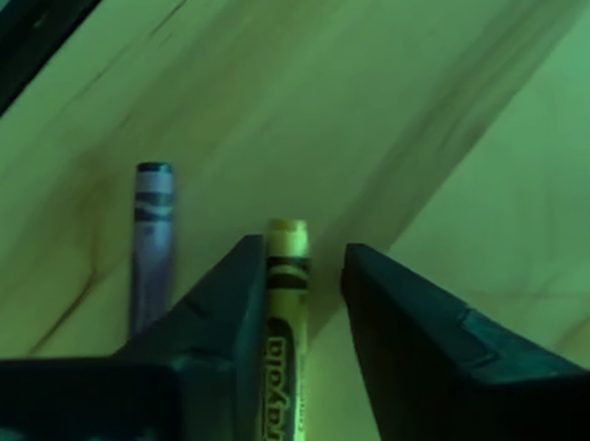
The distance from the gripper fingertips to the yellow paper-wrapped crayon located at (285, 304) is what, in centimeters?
1.2 cm
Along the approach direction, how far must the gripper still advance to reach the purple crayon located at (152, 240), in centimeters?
0.6 cm
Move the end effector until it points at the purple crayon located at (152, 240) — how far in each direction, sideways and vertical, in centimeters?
3.7 cm left, 0.2 cm up
